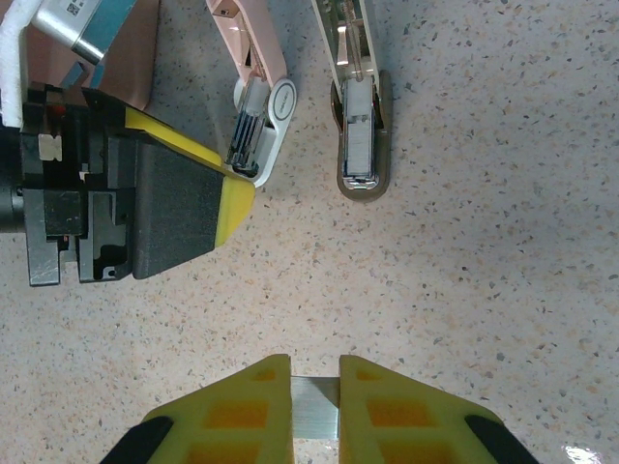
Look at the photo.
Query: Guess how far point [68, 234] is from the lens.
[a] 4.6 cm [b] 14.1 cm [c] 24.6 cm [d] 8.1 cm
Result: [b] 14.1 cm
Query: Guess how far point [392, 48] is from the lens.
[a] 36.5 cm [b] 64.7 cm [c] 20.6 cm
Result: [c] 20.6 cm
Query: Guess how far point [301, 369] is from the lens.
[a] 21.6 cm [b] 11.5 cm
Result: [a] 21.6 cm
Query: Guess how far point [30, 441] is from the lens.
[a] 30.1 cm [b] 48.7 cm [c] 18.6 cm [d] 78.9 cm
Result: [a] 30.1 cm
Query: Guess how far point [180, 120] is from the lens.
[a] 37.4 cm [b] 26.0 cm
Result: [b] 26.0 cm
